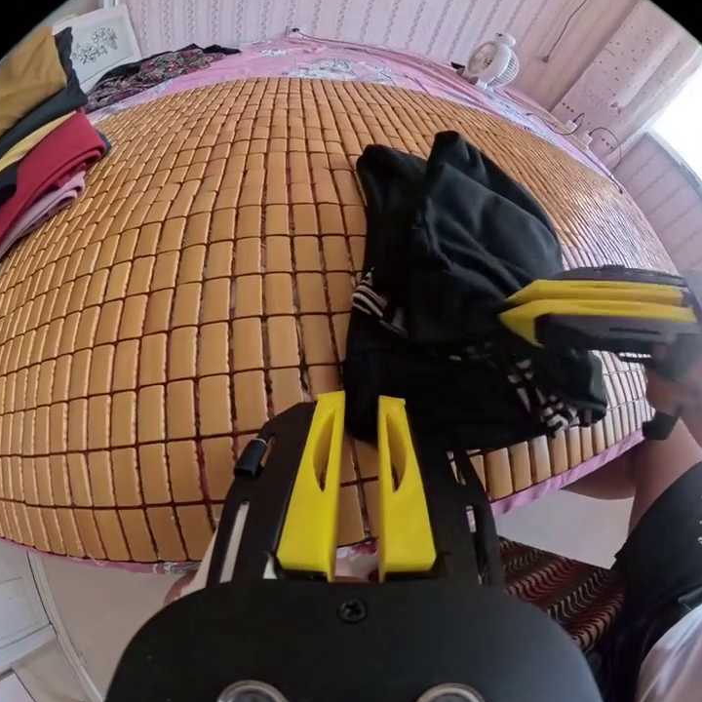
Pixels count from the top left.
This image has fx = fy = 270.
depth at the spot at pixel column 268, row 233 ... 0.26 meters.
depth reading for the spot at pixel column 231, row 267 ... 0.24 meters.
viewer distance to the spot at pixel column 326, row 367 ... 0.22 meters.
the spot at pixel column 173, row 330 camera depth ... 0.21 meters.
